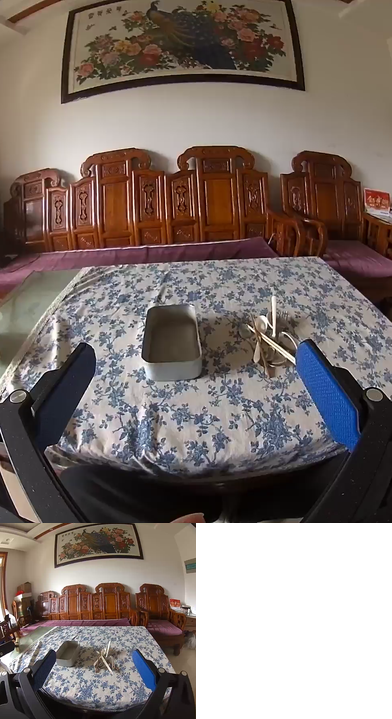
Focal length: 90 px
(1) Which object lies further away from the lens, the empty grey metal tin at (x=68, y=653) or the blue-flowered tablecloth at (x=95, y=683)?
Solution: The empty grey metal tin
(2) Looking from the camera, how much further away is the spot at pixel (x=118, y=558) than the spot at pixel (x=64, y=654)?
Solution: 0.87m
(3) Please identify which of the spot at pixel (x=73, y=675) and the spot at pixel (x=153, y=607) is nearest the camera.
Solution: The spot at pixel (x=73, y=675)
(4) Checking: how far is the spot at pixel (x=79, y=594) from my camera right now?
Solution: 1.71m
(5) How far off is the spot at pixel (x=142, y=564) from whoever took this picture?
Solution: 1.39m
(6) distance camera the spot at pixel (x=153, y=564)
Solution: 1.34m
